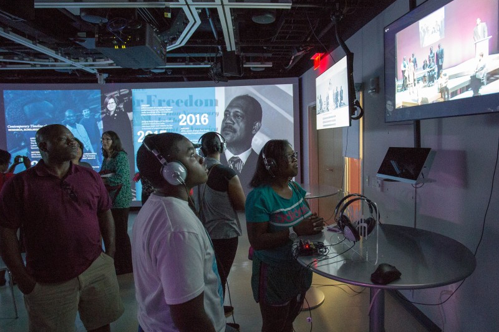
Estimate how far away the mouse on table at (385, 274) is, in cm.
128.8
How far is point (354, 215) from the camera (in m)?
1.604
